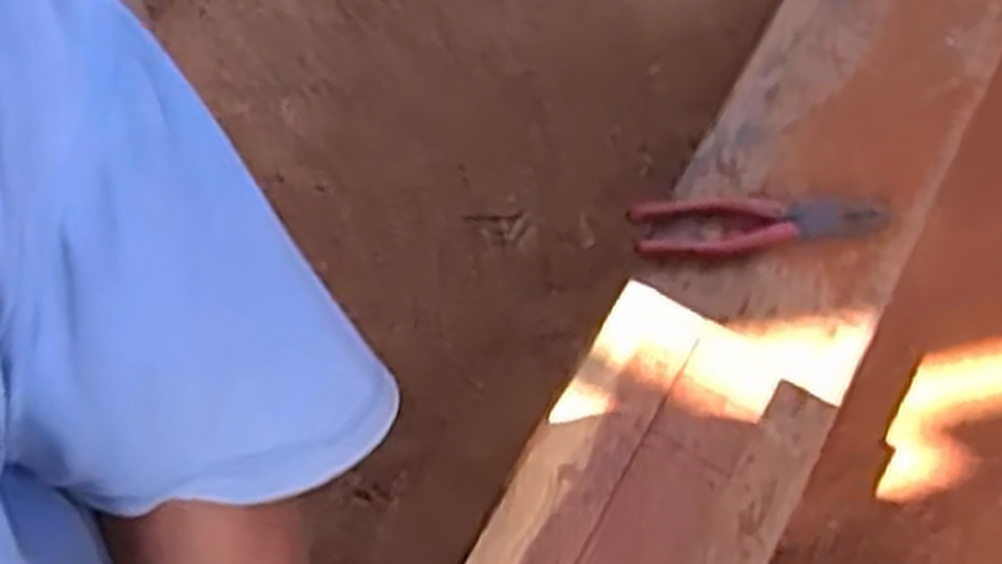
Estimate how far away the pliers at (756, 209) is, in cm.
86.5
